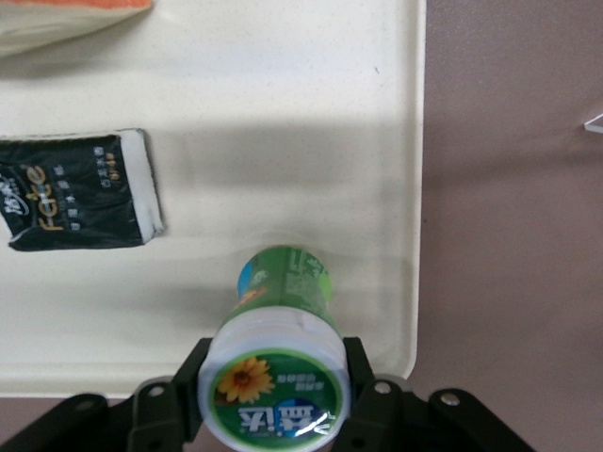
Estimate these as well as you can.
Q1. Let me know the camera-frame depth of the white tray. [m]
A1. 0.173 metres

